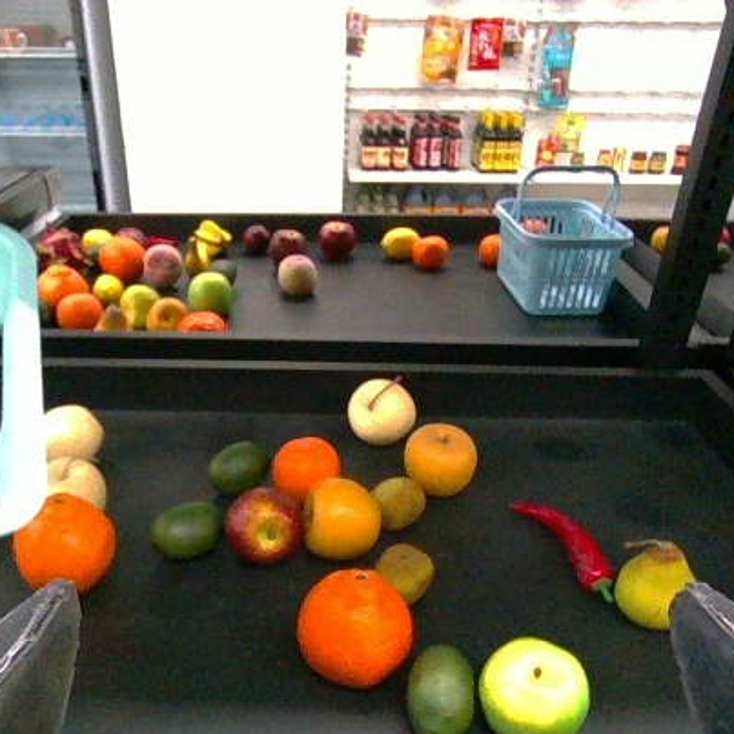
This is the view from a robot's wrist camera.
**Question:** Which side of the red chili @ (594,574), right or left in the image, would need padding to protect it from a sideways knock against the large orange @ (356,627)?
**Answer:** left

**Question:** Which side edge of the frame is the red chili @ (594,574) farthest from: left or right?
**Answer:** left

